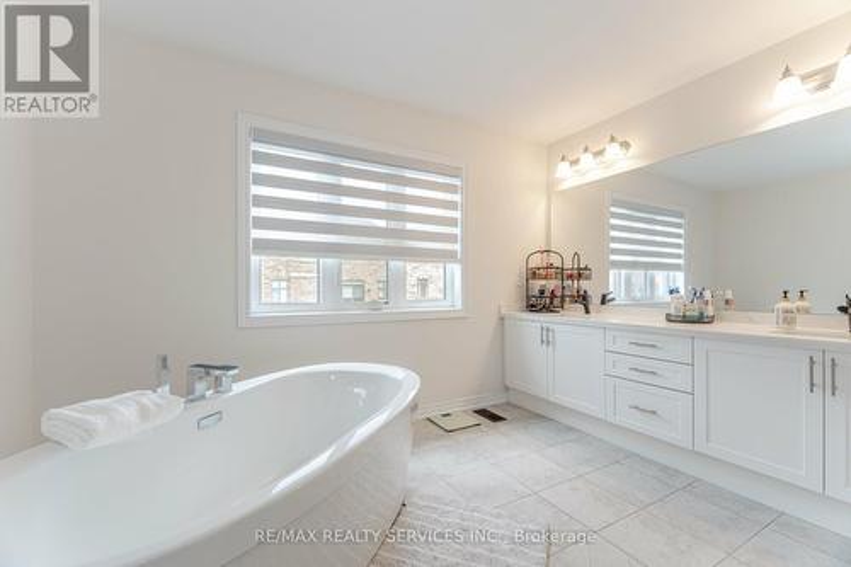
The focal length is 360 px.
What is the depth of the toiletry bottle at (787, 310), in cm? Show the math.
Opposite edges: (785, 289), (785, 330)
True size: about 20.0 cm
Apparent size = 330 - 289 = 41 px
Depth = focal length * true size / apparent size = 360 * 20.0 / 41 = 175.6 cm
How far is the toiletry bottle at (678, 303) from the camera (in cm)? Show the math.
Opposite edges: (678, 289), (676, 315)
True size: about 16.6 cm
Apparent size = sqrt((678 - 676)^2 + (315 - 289)^2) = 26 px
Depth = focal length * true size / apparent size = 360 * 16.6 / 26 = 229.8 cm
